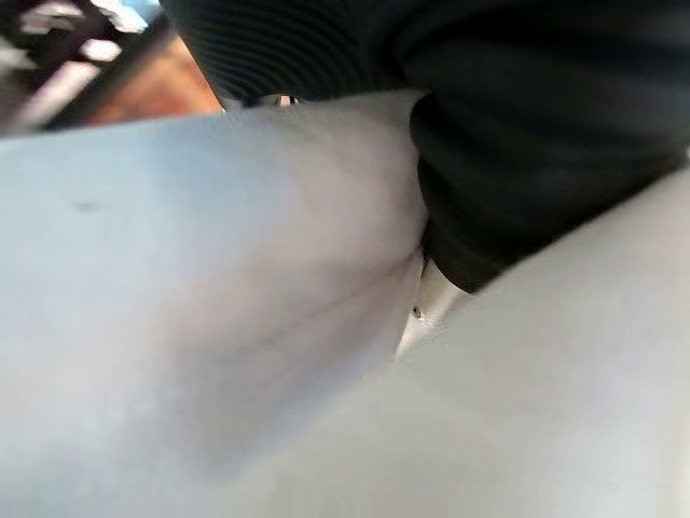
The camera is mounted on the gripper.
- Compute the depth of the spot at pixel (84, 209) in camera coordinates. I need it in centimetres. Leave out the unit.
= 9.3
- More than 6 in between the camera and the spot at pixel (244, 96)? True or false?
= False.
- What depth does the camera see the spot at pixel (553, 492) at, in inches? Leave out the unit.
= 2.5
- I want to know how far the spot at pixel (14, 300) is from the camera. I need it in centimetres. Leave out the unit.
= 8.5
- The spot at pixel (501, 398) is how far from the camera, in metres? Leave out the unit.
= 0.075
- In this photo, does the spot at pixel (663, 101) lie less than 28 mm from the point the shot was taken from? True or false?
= False.
